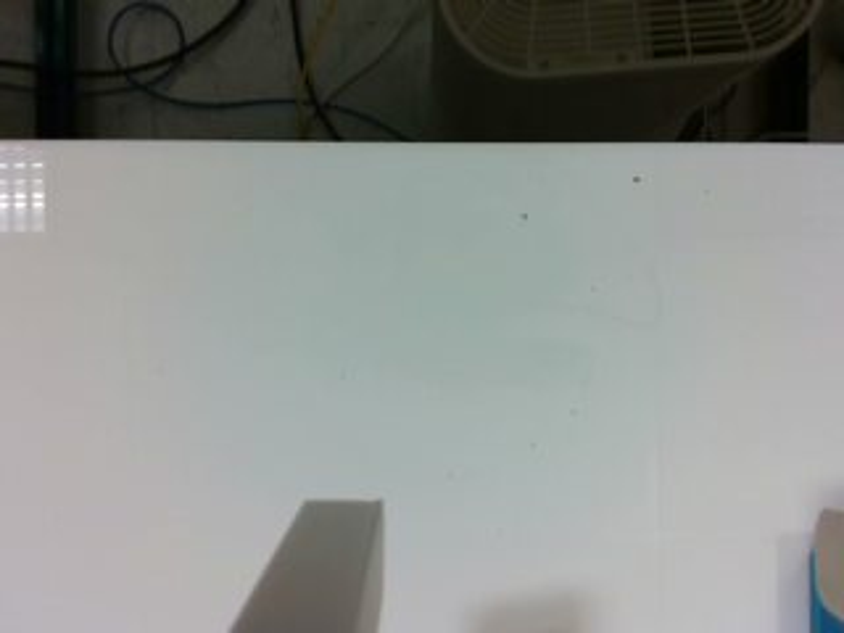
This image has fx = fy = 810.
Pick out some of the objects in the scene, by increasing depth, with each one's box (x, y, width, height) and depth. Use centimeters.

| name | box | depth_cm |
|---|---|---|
| beige plastic fan | [433, 0, 387, 140] | 84.0 |
| black cable | [0, 0, 248, 79] | 129.7 |

